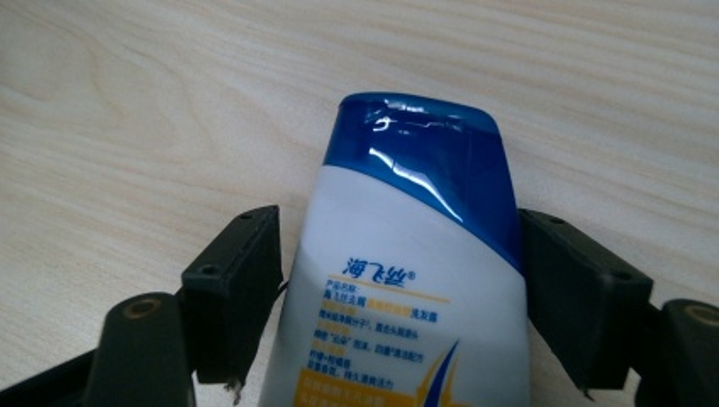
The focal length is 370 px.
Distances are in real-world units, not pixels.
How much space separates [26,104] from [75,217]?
0.053 m

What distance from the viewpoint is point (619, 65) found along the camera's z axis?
11.9 cm

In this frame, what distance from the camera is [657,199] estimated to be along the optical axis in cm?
10.8

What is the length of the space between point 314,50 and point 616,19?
103 mm

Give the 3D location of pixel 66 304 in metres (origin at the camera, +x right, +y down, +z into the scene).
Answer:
(-0.094, 0.032, 0.117)

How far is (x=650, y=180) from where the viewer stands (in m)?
0.109

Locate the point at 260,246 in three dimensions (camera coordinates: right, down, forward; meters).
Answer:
(-0.021, 0.009, 0.079)

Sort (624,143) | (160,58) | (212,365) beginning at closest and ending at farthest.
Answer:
(212,365) < (624,143) < (160,58)

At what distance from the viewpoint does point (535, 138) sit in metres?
0.116

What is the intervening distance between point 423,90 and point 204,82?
3.07 inches

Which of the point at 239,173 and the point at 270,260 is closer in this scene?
the point at 270,260

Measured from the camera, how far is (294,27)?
0.440ft

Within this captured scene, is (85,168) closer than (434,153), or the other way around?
(434,153)

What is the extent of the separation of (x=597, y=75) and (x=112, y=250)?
0.552 feet

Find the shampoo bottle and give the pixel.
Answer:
(416,280)

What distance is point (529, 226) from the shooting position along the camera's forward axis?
0.083 m

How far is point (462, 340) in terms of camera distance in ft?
0.221

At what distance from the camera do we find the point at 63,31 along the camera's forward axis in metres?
0.144
